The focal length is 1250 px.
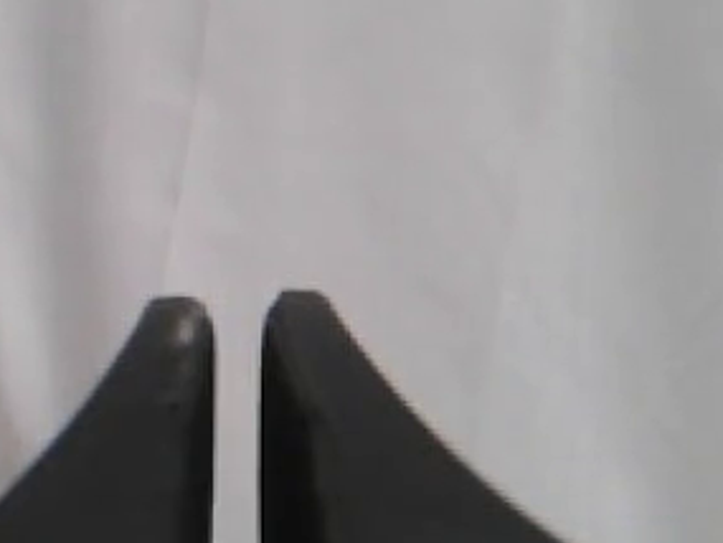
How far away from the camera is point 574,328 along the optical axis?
71.4 cm

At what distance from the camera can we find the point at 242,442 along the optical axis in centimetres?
76.9

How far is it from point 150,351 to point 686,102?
0.62 metres

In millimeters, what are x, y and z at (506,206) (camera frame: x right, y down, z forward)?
(80, -37, 720)

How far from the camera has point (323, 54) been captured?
2.421 feet

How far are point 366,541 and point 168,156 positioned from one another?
711 mm

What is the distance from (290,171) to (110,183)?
0.12 m

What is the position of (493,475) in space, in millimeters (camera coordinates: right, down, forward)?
(71, 111, 734)

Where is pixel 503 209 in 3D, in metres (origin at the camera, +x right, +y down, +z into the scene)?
(0.079, -0.036, 0.721)

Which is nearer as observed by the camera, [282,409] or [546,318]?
[282,409]

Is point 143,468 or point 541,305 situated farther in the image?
point 541,305

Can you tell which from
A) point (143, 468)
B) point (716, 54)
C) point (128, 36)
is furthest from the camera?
point (128, 36)

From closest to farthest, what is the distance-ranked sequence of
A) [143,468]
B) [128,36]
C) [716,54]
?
[143,468] → [716,54] → [128,36]

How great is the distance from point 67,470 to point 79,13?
0.73 m

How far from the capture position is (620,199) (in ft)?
2.30

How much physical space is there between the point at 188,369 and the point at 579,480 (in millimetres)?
642

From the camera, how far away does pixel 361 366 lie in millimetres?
103

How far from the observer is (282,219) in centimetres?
75.7

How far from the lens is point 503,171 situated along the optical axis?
0.72 metres

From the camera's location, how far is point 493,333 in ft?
2.39

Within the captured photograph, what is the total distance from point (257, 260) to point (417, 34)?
16.7cm

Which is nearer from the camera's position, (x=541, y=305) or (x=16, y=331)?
(x=541, y=305)

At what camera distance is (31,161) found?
2.628 feet
